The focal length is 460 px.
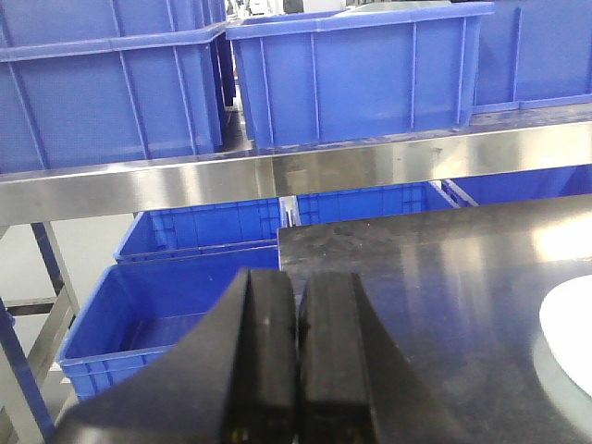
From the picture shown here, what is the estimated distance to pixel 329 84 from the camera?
2.063 feet

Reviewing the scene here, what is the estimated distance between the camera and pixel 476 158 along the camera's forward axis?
60.7cm

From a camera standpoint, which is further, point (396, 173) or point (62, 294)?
point (62, 294)

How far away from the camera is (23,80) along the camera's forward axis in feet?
1.94

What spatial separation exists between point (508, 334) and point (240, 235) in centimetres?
116.9

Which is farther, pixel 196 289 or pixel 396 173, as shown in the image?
pixel 196 289

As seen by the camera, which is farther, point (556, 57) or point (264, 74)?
point (556, 57)

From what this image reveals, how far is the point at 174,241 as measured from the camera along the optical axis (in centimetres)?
151.0

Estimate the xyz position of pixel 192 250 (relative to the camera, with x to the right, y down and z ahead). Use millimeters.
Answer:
(-230, 120, 1145)

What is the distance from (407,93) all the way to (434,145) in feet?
0.30

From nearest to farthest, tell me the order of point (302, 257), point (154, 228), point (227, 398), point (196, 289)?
point (227, 398)
point (302, 257)
point (196, 289)
point (154, 228)

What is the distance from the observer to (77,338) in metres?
0.90

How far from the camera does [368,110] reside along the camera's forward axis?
25.43 inches

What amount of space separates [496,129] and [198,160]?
397 mm

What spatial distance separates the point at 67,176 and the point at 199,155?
0.561 ft

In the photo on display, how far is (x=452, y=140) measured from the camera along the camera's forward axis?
596 mm

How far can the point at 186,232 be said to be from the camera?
1.50 metres

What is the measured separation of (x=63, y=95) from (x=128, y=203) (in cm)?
16.4

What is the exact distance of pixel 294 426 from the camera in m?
0.08

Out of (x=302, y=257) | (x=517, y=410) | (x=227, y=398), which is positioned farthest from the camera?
(x=302, y=257)

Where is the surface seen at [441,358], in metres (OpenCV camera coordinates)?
(0.130, 0.129, 0.379)

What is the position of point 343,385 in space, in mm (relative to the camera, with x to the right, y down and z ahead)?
(10, 30, 76)

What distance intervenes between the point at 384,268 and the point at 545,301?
16.0cm
